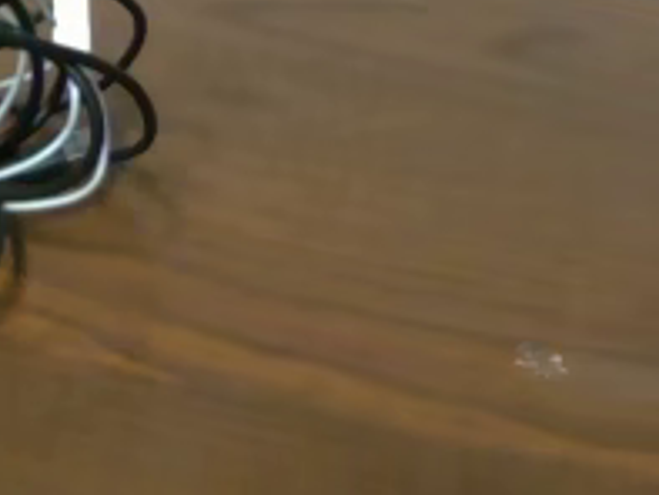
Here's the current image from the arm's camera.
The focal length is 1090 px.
pixel (339, 372)/pixel (459, 48) closer to camera: Pixel (339, 372)
pixel (653, 31)/pixel (653, 386) closer to camera: Pixel (653, 386)
pixel (560, 38)/pixel (282, 265) closer to camera: Pixel (282, 265)
pixel (647, 379) z-depth: 35.3 cm
line length pixel (560, 38) to pixel (339, 372): 26.2 cm
